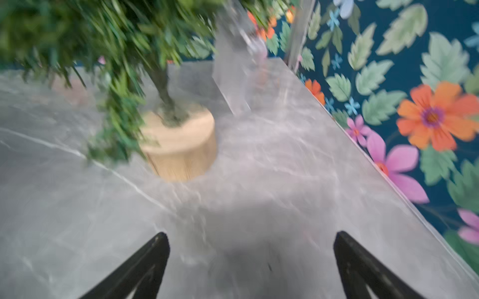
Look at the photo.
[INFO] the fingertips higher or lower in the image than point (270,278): Higher.
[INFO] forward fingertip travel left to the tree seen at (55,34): 4.7 cm.
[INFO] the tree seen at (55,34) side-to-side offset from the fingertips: 10.9 cm to the left.
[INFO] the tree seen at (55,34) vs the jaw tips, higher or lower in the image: Higher.
